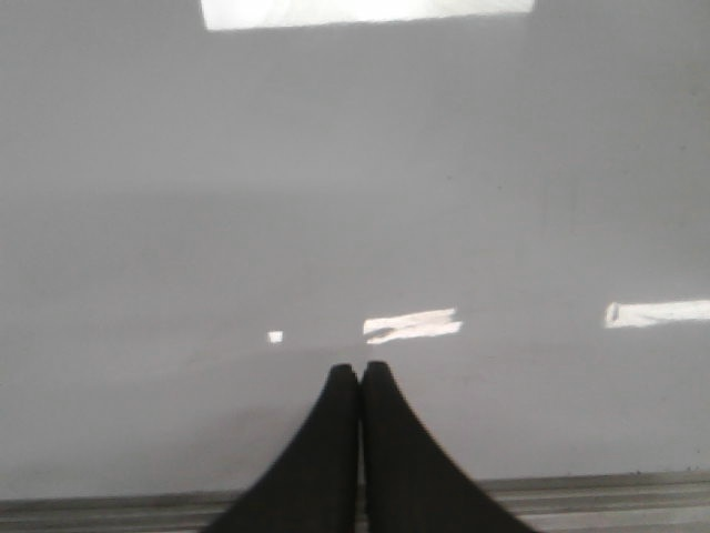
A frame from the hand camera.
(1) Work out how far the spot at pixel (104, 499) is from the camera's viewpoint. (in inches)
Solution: 5.8
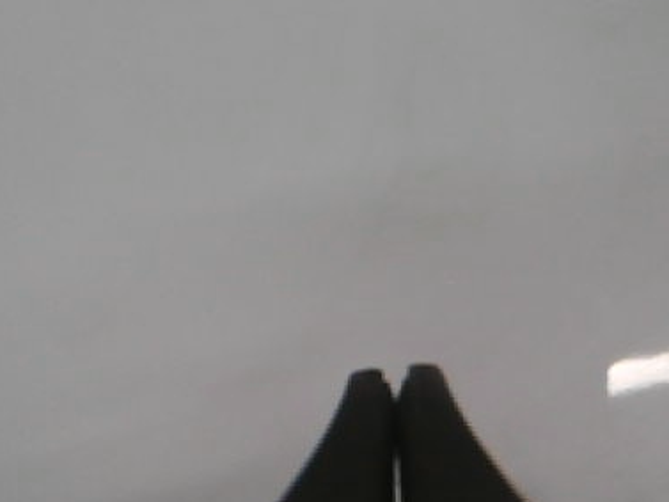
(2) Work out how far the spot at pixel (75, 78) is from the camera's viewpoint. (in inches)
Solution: 7.6
